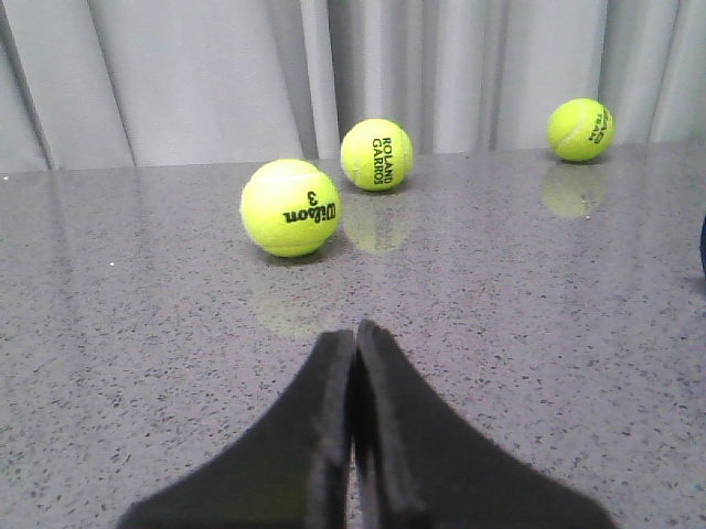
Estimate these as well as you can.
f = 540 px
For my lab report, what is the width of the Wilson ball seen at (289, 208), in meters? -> Approx. 0.068 meters.
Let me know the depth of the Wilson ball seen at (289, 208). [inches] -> Approx. 13.6 inches.
